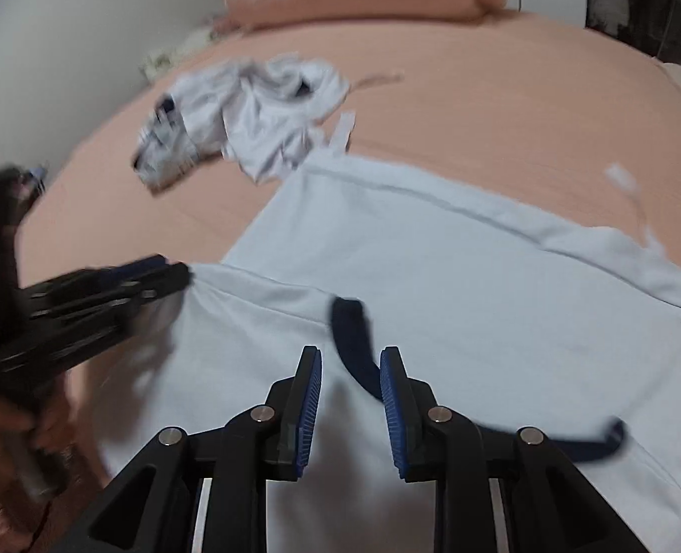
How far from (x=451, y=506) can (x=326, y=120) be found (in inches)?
13.14

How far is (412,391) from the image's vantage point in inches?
3.44

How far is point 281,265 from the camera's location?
0.19 m

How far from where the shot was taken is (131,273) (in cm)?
16.0

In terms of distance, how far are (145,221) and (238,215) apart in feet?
0.39

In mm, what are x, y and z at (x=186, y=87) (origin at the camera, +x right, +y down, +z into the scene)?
(-184, -224, 281)

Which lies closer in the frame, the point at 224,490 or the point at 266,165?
the point at 224,490

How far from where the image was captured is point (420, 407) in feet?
0.27

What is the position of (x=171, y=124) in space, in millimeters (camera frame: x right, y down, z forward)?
(-183, -164, 267)

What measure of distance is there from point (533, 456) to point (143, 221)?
336mm

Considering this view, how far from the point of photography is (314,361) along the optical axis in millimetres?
108

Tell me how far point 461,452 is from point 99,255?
1.144 feet

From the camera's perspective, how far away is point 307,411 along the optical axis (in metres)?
0.08

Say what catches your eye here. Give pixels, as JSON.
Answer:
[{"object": "shirt", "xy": [473, 276]}, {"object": "collar", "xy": [353, 341]}]

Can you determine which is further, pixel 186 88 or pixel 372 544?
pixel 186 88

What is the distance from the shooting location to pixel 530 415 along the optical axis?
0.387ft

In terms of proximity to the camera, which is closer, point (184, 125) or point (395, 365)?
point (395, 365)

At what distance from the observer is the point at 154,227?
0.25 m
